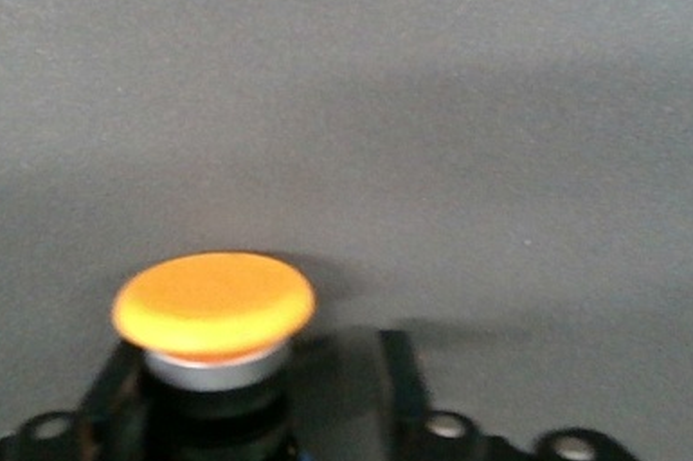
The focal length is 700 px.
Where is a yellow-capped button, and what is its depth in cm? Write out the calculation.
Pixel: (216, 308)
Endpoints: (112, 307), (315, 307)
Apparent size = 315 − 112 = 203 px
Actual size ≈ 4.0 cm
Depth = focal length × actual size / apparent size = 700 × 4.0 / 203 = 13.8 cm
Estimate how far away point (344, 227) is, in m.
0.16
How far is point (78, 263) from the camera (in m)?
0.16
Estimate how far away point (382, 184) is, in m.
0.16
